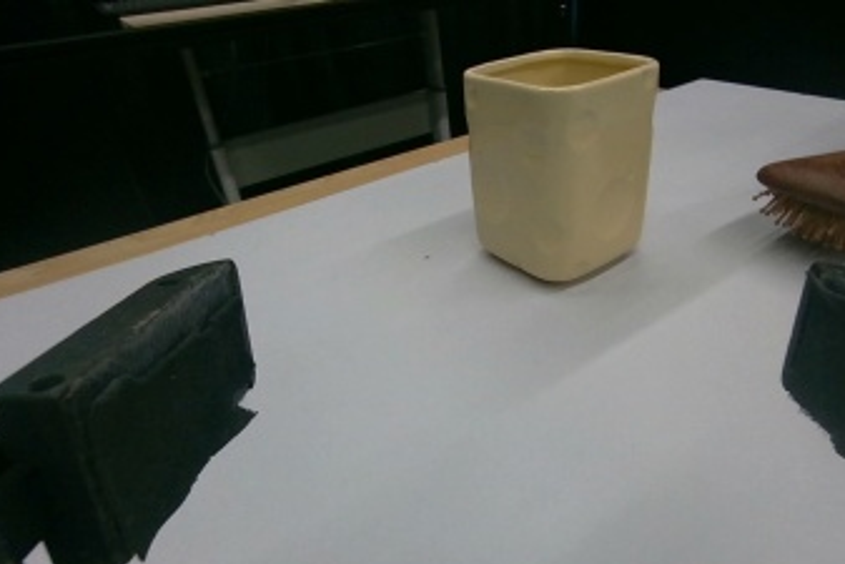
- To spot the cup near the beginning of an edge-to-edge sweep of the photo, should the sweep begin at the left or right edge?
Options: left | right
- right
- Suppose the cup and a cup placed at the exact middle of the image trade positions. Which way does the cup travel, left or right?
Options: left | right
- right
